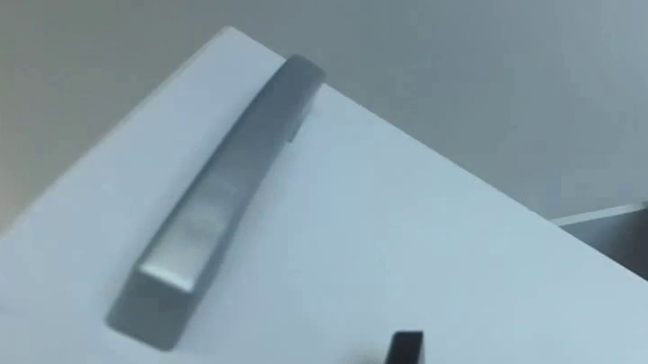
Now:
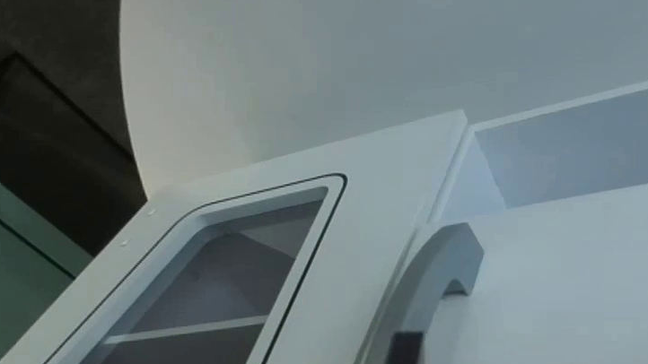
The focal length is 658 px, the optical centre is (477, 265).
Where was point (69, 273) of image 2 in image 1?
out of view
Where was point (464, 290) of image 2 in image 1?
out of view
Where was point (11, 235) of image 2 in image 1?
out of view
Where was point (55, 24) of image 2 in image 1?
out of view
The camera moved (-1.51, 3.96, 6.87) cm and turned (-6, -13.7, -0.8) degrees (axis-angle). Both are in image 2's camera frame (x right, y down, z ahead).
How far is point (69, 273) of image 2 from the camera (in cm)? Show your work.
Match in image 1: out of view, so can't triangulate
Depth ≈ 142.3 cm
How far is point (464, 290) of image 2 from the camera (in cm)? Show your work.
Match in image 1: out of view, so can't triangulate
Depth ≈ 26.1 cm
